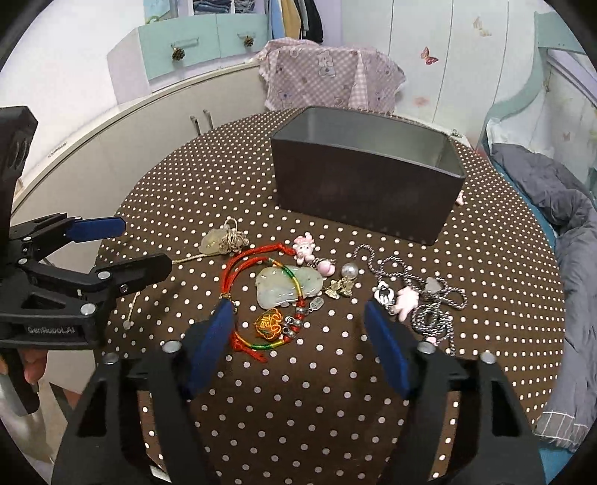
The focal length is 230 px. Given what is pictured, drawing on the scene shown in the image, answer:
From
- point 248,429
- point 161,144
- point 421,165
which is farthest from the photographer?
point 161,144

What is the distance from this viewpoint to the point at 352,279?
15.2 centimetres

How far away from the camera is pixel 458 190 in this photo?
4.89 inches

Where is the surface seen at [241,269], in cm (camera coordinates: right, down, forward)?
(-3.9, 1.8, 15.8)

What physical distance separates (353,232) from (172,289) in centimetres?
14.5

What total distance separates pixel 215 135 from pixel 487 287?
15.97 inches

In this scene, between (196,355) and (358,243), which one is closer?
(196,355)

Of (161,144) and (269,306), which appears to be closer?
(269,306)

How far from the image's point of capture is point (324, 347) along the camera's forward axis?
12.3 cm

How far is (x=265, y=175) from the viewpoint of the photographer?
0.238 metres

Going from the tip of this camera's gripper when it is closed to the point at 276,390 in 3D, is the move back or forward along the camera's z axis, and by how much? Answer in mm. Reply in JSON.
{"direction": "back", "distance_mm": 23}

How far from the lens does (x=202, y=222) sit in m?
0.195

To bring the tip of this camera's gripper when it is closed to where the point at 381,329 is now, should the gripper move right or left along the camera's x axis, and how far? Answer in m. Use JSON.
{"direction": "right", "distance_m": 0.034}

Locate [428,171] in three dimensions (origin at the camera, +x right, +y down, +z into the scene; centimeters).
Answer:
(8.3, -4.5, 12.5)

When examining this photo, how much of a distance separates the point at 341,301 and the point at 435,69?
5.504ft

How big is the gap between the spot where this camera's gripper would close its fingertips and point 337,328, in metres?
0.027

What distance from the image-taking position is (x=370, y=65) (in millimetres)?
780

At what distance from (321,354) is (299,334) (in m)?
0.017

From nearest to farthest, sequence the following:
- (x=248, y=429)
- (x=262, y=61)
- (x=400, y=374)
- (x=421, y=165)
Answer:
(x=400, y=374) < (x=248, y=429) < (x=421, y=165) < (x=262, y=61)

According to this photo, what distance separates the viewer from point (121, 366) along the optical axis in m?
0.053

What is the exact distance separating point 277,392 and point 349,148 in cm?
15.1

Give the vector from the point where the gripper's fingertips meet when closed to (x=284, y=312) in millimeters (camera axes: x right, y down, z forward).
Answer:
(-9, 6, 9)

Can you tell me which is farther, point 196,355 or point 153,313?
point 153,313

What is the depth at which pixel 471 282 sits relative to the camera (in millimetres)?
142

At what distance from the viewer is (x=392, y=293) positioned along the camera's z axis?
13.6 cm

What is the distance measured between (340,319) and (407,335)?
0.057 m

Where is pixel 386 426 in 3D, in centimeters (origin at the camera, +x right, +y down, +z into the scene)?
(4.8, 9.8, 8.8)
